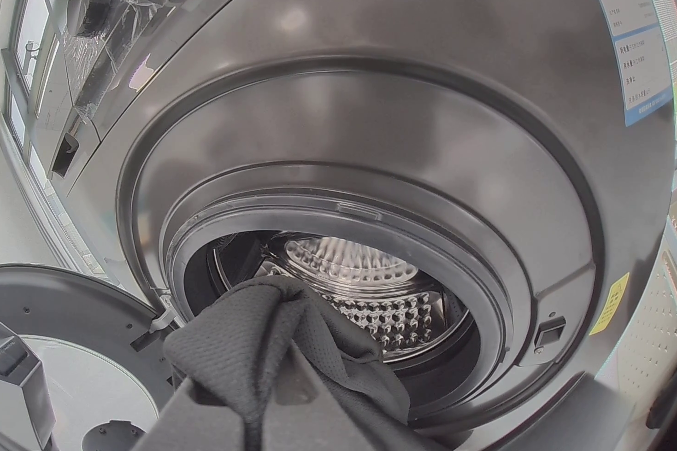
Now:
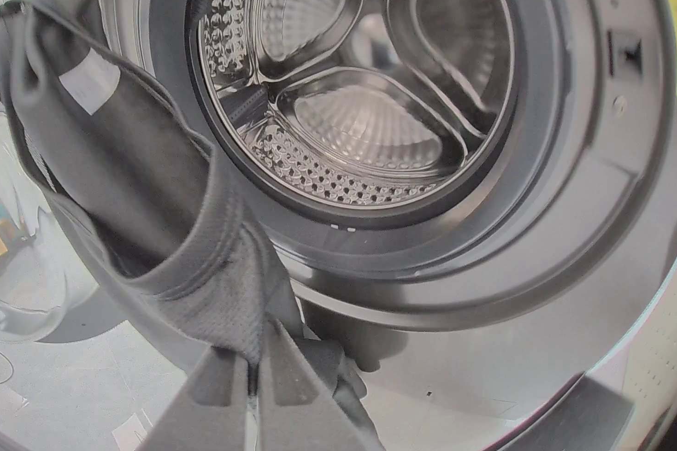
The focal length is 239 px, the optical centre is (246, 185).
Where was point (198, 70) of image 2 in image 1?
[216, 276]
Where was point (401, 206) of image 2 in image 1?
[399, 361]
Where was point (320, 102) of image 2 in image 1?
[310, 245]
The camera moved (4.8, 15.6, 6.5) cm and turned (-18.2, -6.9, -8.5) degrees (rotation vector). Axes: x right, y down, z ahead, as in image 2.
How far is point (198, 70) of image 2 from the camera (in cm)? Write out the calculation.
In image 1: (216, 276)
Lens distortion: too large to triangulate
Estimated depth: about 27.4 cm
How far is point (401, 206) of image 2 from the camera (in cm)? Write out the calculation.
In image 1: (399, 361)
Lens distortion: too large to triangulate
Estimated depth: about 20.8 cm
